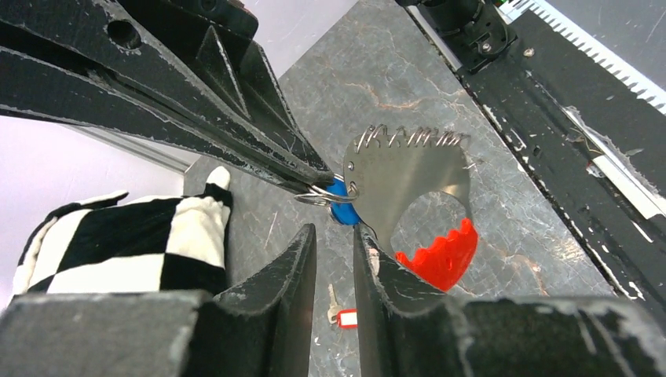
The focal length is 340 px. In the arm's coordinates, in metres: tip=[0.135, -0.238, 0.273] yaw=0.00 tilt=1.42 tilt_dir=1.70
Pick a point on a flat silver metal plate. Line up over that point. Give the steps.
Flat silver metal plate: at (408, 177)
Spot straight below the gripper: (516, 303)
Gap right in the image ≈ 0.032 m (as if seen from straight overhead; perspective puts the point's pixel left of the landing spot)
Gap up in the image ≈ 0.022 m
Image right, in the arm's axes = (cos(yaw), sin(yaw)) = (cos(0.00), sin(0.00)) = (1.000, 0.000)
Image up, in the arm's axes = (-sin(yaw), cos(yaw)) = (0.000, 1.000)
Move = gap right × image right + gap up × image up = 0.032 × (1.000, 0.000) + 0.022 × (0.000, 1.000) = (0.032, 0.022) m
Goal = tip + move = (0.135, -0.238) + (0.032, 0.022) = (0.167, -0.216) m
Length of the move = √(0.032² + 0.022²) = 0.039 m
Already lined up (within 0.02 m)? 0.039 ≥ 0.02, so no
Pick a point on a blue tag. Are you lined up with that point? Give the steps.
Blue tag: at (342, 209)
Spot straight below the gripper: (516, 303)
Gap right in the image ≈ 0.012 m (as if seen from straight overhead; perspective puts the point's pixel left of the landing spot)
Gap up in the image ≈ 0.005 m
Image right, in the arm's axes = (cos(yaw), sin(yaw)) = (cos(0.00), sin(0.00)) = (1.000, 0.000)
Image up, in the arm's axes = (-sin(yaw), cos(yaw)) = (0.000, 1.000)
Move = gap right × image right + gap up × image up = 0.012 × (1.000, 0.000) + 0.005 × (0.000, 1.000) = (0.012, 0.005) m
Goal = tip + move = (0.135, -0.238) + (0.012, 0.005) = (0.147, -0.233) m
Length of the move = √(0.012² + 0.005²) = 0.013 m
Lined up (within 0.02 m)? 0.013 < 0.02, so yes
